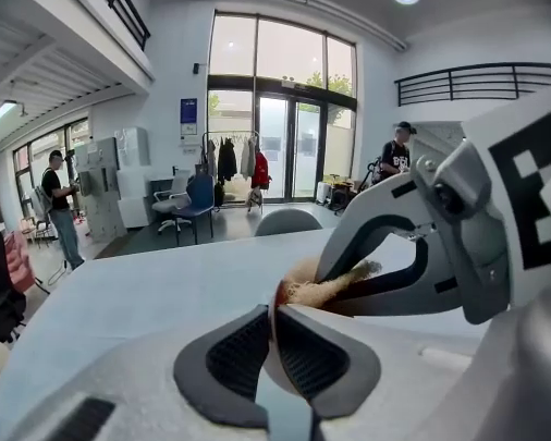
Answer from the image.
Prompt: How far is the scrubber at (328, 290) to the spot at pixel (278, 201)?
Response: 3.74 m.

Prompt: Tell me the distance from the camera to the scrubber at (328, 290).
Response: 0.11 m.

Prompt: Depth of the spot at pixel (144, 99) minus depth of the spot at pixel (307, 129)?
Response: -1.41 m.

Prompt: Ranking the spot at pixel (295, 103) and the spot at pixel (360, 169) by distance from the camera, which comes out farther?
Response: The spot at pixel (360, 169).

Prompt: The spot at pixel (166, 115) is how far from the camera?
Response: 2.37 m.

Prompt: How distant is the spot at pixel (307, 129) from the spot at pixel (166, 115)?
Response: 2.98 m.

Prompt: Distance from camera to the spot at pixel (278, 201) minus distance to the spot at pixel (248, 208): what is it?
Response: 0.52 m.

